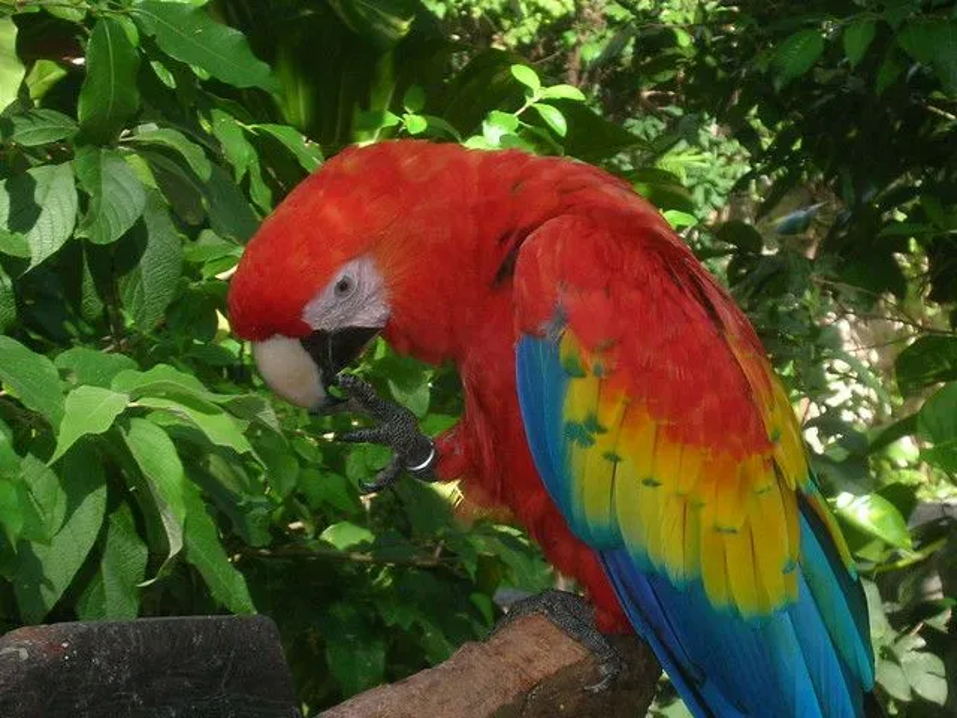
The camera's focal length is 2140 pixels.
Estimate how far the sunlit leaf near 153,268 lies from the green leaf near 66,540 in the physical scene. Answer in metres. A rough figure will do.
0.2 metres.
If I'm looking through this camera, how far away is the sunlit leaf near 153,268? Answer in metres. A rough figure will do.
1.5 metres.
How far off is the green leaf near 66,540 from whoever took this picture? Answer in metres. A rough figure will do.
1.3 metres.
What's the range from the camera to point 256,416? Answer in metres. A rough figure will do.
1.4 metres.
0.7 metres — is point 207,471 closer than that to the camera?
No.
Estimate the true distance between point 174,512 and point 355,259. Answer in metres. A rough figure will do.
0.2 metres.
Camera distance of point 355,259? Answer in metres. A rough figure will do.
1.4 metres.
